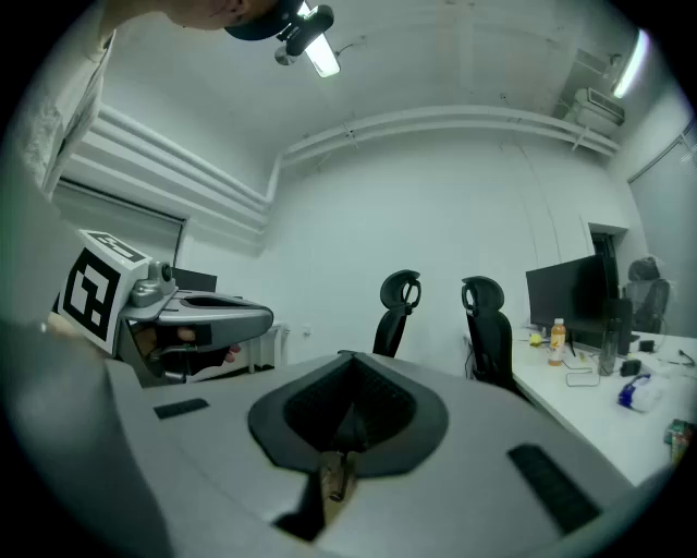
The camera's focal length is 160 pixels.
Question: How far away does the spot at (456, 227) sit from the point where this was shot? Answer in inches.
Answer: 51.5 inches

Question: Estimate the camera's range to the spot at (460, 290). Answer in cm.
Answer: 123.9 centimeters

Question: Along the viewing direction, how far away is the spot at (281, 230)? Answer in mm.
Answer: 2094 millimeters

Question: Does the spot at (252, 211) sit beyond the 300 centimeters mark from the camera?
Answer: No

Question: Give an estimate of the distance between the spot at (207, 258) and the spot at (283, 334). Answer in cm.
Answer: 121.6 centimeters

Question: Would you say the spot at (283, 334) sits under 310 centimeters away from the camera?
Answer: Yes

